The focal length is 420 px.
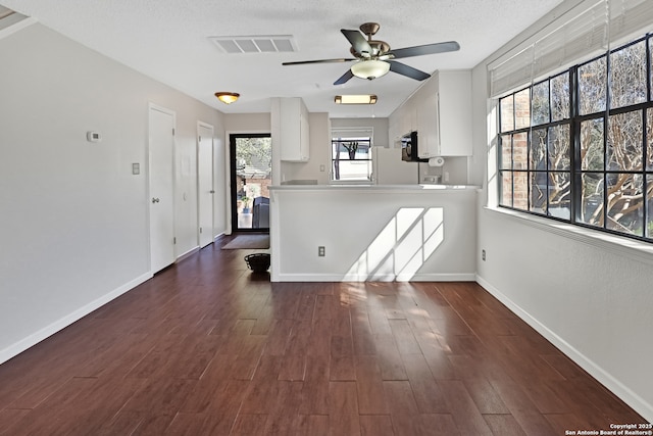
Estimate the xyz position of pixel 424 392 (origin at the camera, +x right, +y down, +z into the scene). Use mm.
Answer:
(531, 941, 2281)

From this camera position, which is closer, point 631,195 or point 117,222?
point 631,195

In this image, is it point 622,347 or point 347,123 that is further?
point 347,123

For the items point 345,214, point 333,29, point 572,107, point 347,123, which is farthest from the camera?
point 347,123

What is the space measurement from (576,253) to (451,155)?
2.15 metres

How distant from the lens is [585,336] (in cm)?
254

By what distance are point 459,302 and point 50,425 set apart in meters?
3.13

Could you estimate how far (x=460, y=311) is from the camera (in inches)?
141

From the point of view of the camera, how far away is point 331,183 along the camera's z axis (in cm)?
794

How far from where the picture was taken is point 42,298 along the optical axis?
3.12m

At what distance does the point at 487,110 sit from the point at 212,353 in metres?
3.26

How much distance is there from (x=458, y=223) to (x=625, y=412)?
2.65 metres

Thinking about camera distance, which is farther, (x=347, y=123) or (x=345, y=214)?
(x=347, y=123)

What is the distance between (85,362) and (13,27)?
2.32 meters

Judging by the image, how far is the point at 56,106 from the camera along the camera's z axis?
328 centimetres

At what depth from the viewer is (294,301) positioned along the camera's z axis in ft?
13.0

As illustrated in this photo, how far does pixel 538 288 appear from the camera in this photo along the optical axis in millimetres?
3148

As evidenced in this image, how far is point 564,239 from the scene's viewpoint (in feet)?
9.08

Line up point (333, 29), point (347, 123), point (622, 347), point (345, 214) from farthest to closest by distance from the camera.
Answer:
point (347, 123), point (345, 214), point (333, 29), point (622, 347)

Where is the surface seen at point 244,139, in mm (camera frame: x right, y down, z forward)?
(-1597, -1527, 8227)

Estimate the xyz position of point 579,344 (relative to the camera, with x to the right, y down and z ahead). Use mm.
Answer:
(1547, 775, 2592)

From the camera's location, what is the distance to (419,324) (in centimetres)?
332

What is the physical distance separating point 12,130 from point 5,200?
18.9 inches
